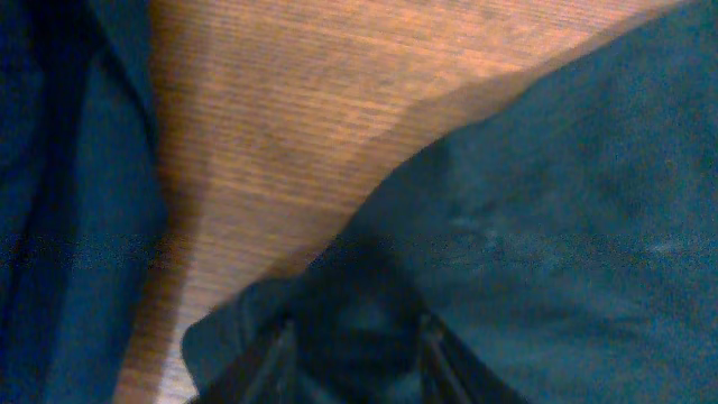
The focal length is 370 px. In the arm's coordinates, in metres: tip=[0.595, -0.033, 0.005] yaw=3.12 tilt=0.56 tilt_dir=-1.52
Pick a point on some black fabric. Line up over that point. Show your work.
Black fabric: pixel (542, 222)
Going straight down, the gripper lands at: (356, 328)
Error right in the picture ≈ 0.050 m
Error up in the picture ≈ 0.029 m
Picture right, in the arm's axes = (cos(yaw), sin(yaw)) = (cos(3.12), sin(3.12)) = (-1.000, 0.022)
Picture up, in the arm's axes = (-sin(yaw), cos(yaw)) = (-0.022, -1.000)
Move = error right · picture right + error up · picture up = 0.050 · (-1.000, 0.022) + 0.029 · (-0.022, -1.000) = (-0.051, -0.028) m
Target = tip + move = (0.595, -0.033) + (-0.051, -0.028) = (0.544, -0.061) m
Distance to move = √((-0.051)² + (-0.028)²) = 0.058 m
Lined up before the move (within 0.02 m)? 0.058 ≥ 0.02, so no
